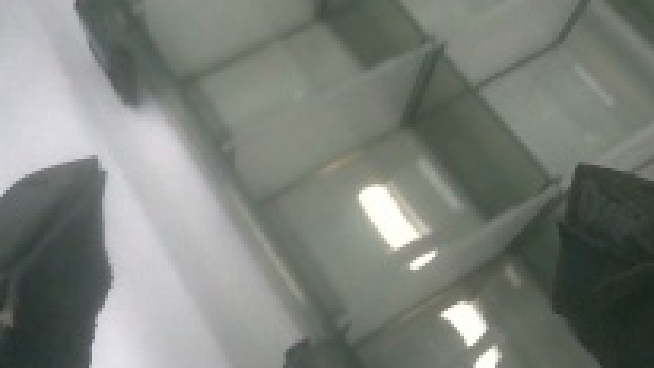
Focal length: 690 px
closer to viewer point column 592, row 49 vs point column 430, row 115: point column 430, row 115
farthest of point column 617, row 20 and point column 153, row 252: point column 617, row 20
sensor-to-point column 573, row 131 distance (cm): 22.1
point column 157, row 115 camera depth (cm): 21.2
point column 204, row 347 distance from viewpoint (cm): 18.3
